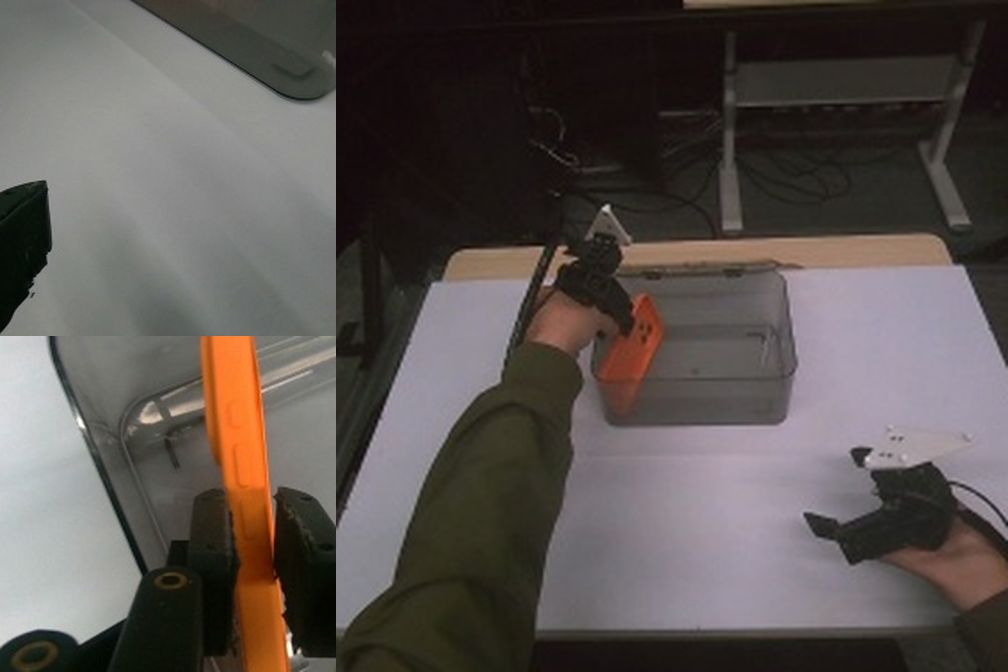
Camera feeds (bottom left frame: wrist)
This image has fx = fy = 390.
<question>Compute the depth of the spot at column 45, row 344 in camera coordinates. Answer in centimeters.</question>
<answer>About 18.6cm</answer>
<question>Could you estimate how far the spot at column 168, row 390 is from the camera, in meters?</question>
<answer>About 0.184m</answer>
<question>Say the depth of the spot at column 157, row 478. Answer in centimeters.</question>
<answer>About 18.3cm</answer>
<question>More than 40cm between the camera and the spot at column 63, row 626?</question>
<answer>No</answer>
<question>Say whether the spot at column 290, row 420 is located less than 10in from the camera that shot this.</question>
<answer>Yes</answer>
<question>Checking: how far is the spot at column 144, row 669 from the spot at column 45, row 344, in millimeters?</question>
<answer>About 173mm</answer>
